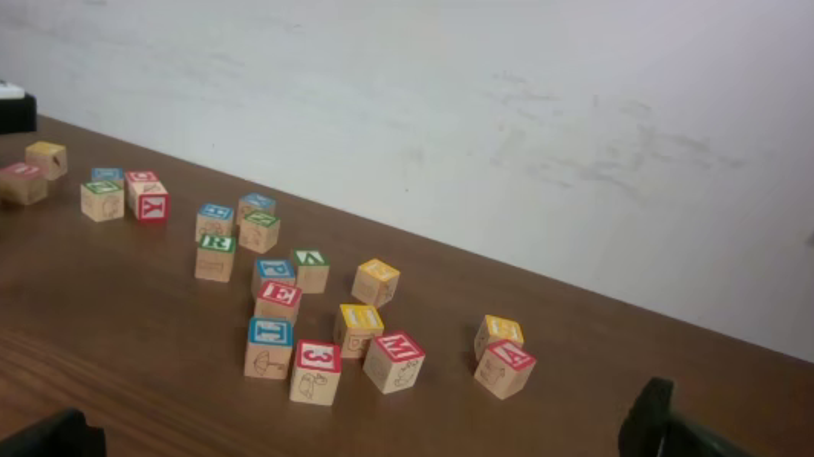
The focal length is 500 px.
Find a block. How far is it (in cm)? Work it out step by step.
Pixel: (317, 366)
Edges: (312, 402), (320, 343)
Size in pixels = √((320 − 312)² + (402 − 343)²) = 60 px
Physical size ≈ 4.0 cm
Distance from the camera = focal length × physical size ÷ size in pixels = 500 × 4.0 ÷ 60 = 33.3 cm
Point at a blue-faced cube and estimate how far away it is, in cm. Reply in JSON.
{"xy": [214, 216], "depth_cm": 48.6}
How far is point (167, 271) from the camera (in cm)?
44.2
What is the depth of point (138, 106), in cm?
67.3
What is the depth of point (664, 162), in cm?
51.4
